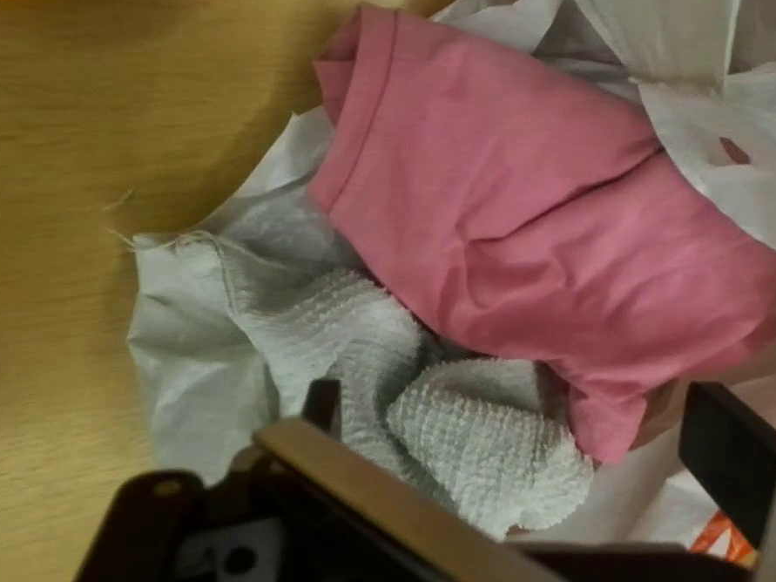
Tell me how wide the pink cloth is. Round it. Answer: 0.11 metres
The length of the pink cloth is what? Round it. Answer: 0.20 metres
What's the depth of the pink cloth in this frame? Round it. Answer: 0.24 metres
